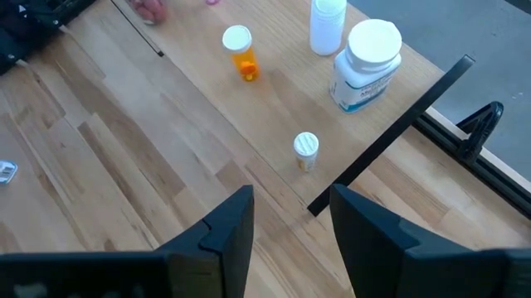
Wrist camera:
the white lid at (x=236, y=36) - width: 2.7 cm
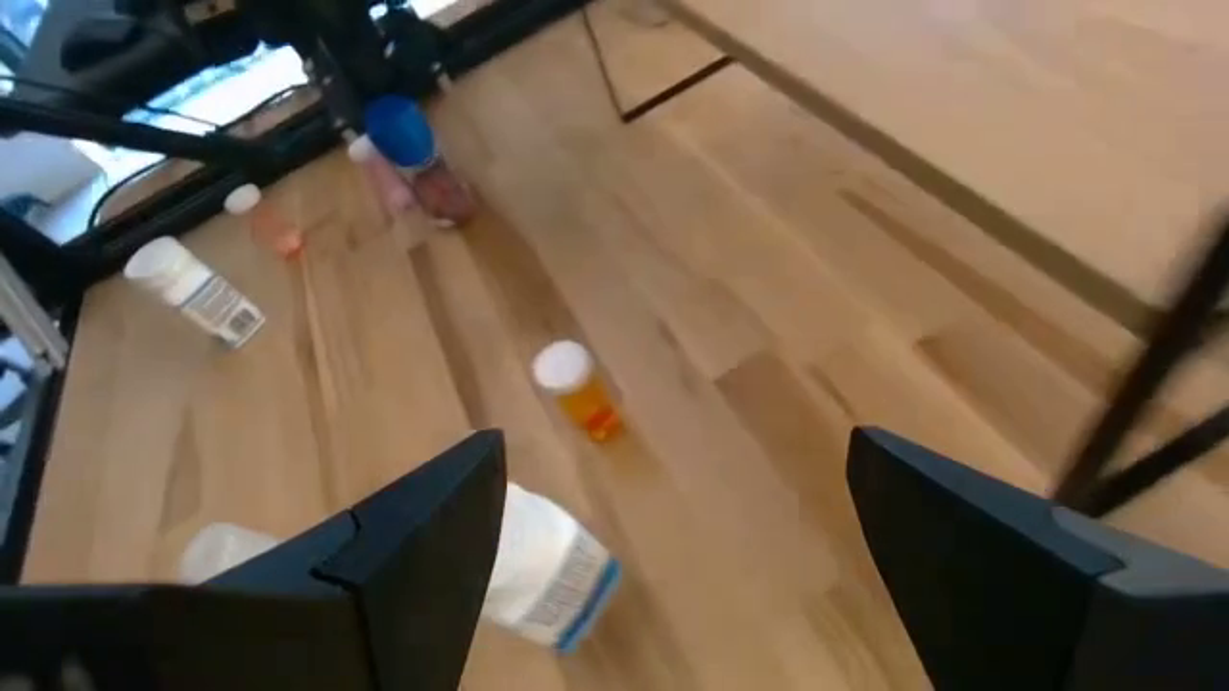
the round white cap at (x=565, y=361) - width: 2.9 cm
